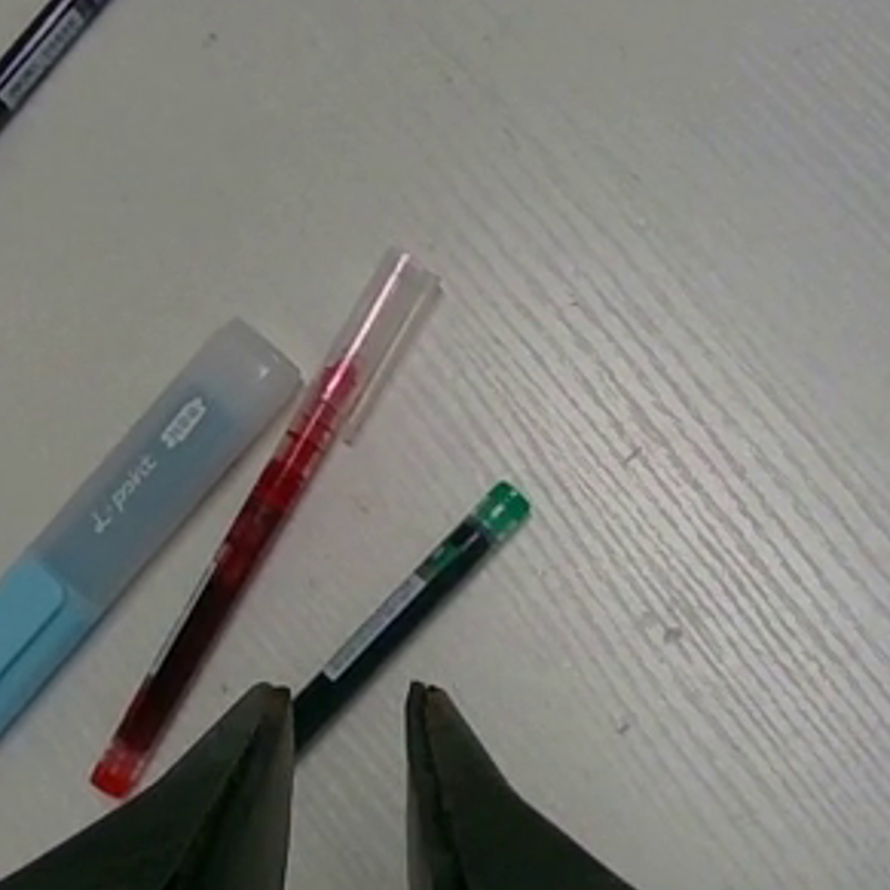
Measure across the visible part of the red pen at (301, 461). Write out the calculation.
Real size ≈ 14.2 cm
Endpoints: (104, 791), (418, 267)
Size in pixels = √((418 − 104)² + (791 − 267)²) = 611 px
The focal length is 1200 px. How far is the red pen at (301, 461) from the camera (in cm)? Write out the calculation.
Distance = focal length × real size / size in pixels = 1200 × 14.2 / 611 = 27.9 cm
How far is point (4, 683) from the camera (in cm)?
27.6
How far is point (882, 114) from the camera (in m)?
0.271
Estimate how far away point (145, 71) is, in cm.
30.5
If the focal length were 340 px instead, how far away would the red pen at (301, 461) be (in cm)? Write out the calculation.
Distance = focal length × real size / size in pixels = 340 × 14.2 / 611 = 7.9 cm
